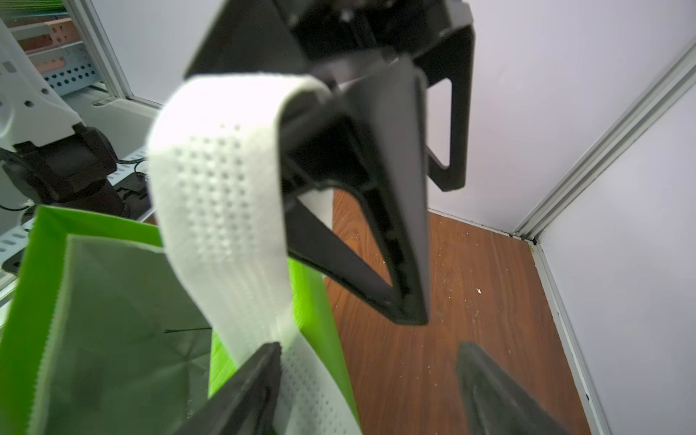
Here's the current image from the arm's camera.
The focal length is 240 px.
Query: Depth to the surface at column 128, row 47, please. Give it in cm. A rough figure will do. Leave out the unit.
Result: 52
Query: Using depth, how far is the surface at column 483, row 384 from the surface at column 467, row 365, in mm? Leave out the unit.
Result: 11
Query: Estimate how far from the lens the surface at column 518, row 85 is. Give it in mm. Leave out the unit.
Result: 408
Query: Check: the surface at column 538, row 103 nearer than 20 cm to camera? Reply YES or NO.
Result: NO
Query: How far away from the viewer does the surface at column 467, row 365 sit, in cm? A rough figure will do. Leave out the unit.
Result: 8
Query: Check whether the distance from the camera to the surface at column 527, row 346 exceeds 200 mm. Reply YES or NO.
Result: YES
